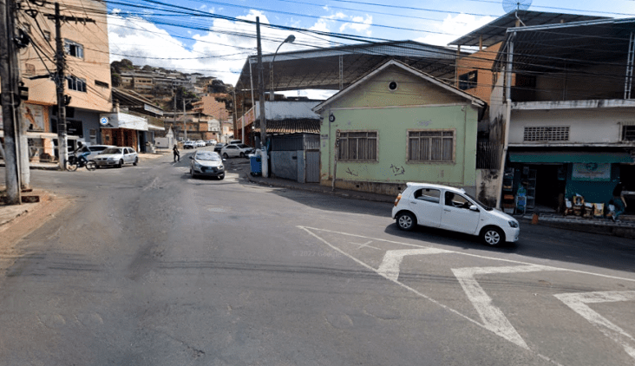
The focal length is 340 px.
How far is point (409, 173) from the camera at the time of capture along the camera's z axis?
16968 mm

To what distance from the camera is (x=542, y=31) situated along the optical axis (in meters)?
13.6

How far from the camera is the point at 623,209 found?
598 inches

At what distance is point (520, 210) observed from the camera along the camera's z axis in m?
15.7

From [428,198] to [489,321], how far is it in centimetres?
520

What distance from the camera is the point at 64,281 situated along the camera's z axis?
508cm

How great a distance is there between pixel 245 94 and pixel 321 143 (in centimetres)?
2781

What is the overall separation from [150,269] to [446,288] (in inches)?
200

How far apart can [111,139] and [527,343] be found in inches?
1561

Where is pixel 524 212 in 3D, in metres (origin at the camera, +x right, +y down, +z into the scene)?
(8.92, 1.26, 15.72)

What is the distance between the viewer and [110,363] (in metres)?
3.37

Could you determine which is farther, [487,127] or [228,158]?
[228,158]

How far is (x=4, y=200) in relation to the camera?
10131 mm

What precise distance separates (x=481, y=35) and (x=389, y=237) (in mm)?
18550

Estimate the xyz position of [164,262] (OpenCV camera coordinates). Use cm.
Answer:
(-283, 145, 613)

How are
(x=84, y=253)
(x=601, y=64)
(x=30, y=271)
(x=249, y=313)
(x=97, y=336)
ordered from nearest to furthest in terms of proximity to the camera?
1. (x=97, y=336)
2. (x=249, y=313)
3. (x=30, y=271)
4. (x=84, y=253)
5. (x=601, y=64)

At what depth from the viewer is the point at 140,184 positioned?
1559 cm

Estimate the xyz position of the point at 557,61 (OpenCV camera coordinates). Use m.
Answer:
(11.33, -5.85, 17.06)

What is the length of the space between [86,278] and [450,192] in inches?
344

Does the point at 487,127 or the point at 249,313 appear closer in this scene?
the point at 249,313

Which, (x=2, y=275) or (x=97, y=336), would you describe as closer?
(x=97, y=336)

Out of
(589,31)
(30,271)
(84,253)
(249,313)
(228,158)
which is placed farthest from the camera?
(228,158)

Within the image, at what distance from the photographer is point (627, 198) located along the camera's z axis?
15897 mm
